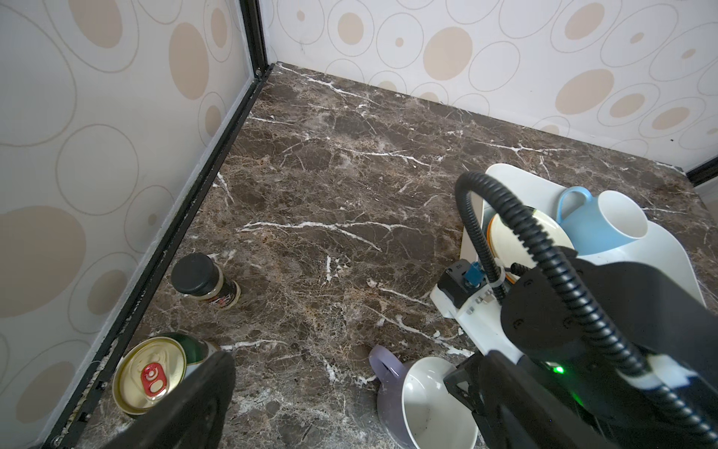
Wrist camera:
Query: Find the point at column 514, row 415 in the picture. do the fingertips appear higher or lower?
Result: Higher.
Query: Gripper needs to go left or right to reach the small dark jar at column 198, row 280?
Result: Left.
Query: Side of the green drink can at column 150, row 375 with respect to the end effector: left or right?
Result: Left.
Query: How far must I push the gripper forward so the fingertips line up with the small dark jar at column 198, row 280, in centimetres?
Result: 15.0 centimetres.
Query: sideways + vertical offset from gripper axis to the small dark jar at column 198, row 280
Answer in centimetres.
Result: Left: 16.1 centimetres, then down: 7.8 centimetres.
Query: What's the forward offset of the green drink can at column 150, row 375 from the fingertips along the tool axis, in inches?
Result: 3.0 inches.
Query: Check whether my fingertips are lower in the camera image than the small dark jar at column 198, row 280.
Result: Yes.
